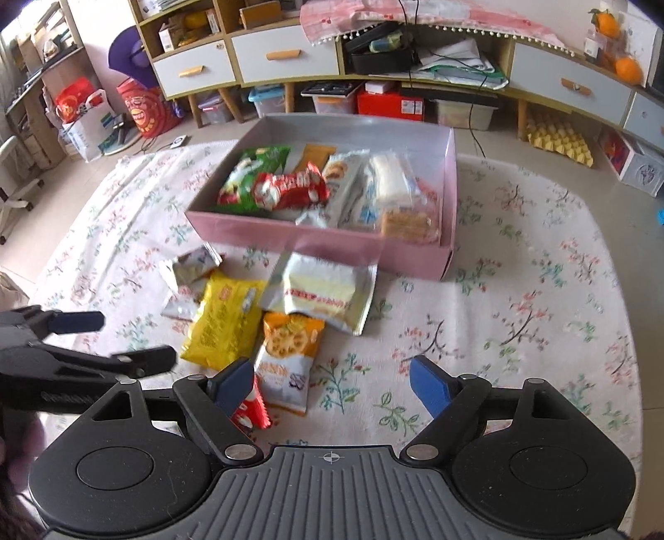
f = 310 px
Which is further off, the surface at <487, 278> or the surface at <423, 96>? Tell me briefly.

The surface at <423, 96> lies farther out.

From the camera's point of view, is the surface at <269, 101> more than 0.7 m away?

Yes

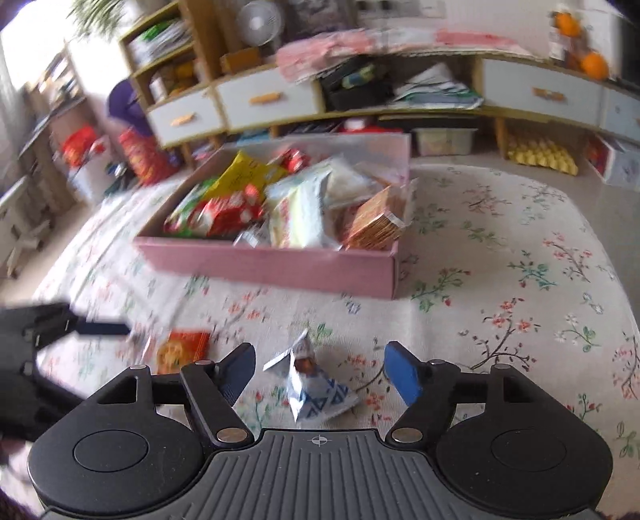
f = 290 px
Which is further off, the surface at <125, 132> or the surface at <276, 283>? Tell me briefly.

The surface at <125, 132> lies farther out.

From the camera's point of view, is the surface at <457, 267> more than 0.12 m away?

Yes

